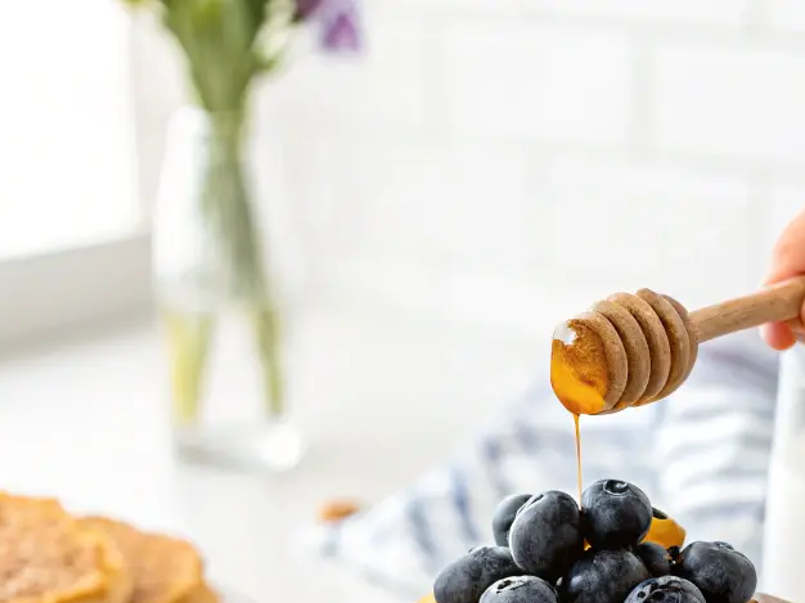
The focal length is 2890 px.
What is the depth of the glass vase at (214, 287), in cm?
105.9
